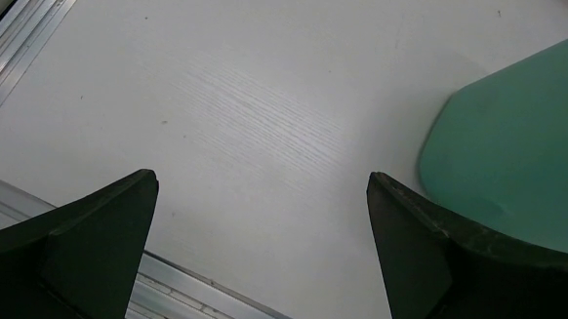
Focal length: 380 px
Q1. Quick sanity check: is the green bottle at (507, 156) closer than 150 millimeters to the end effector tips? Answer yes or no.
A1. No

